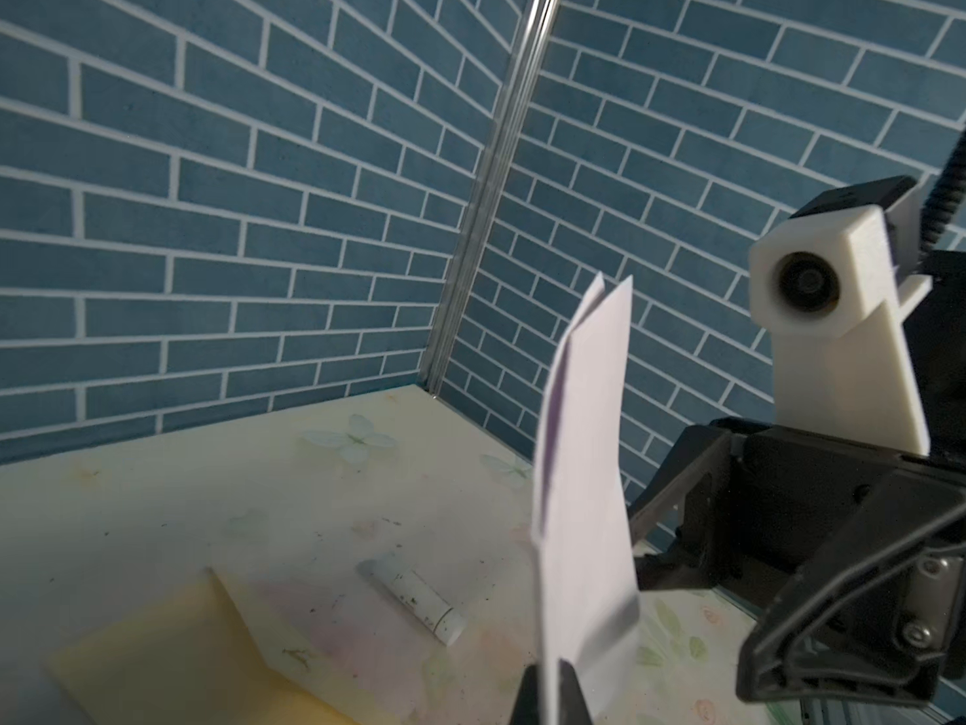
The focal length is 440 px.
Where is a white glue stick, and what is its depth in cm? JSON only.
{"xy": [438, 615], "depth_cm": 39.0}
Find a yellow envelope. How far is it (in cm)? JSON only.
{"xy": [202, 683], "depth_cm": 29.6}
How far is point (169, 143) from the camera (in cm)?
37.2
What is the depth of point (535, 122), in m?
0.672
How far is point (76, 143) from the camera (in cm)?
32.9
